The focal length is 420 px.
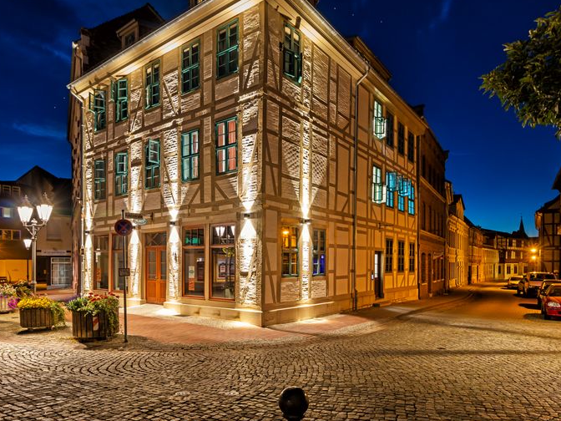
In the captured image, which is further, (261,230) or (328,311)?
(328,311)

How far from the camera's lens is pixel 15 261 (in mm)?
38961

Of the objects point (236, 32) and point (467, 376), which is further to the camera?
point (236, 32)

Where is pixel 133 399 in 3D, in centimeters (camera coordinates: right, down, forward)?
(-208, 267, 608)

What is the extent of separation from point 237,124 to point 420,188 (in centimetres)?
1635

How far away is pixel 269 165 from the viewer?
42.6 ft

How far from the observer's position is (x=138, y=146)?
17.4 metres

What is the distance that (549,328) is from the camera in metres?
13.4

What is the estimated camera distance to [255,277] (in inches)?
507

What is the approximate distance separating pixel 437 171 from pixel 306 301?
22.7m

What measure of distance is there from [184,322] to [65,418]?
26.5ft

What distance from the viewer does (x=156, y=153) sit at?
16.6 m

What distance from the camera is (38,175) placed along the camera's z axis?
4230 centimetres

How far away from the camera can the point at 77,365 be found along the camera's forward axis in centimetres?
811

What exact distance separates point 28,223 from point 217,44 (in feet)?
32.3

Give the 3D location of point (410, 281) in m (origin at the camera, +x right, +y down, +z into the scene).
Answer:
(7.22, 3.94, 23.51)

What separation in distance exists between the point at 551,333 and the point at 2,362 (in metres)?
13.9

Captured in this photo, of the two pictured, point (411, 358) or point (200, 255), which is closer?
point (411, 358)

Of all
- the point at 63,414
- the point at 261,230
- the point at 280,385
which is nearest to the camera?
the point at 63,414

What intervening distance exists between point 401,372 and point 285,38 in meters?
10.7

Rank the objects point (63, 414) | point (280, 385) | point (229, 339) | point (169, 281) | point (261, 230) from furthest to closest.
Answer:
point (169, 281), point (261, 230), point (229, 339), point (280, 385), point (63, 414)

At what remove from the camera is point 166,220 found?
51.8ft

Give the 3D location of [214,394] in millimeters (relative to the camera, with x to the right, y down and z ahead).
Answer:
(-962, 2698, 6287)
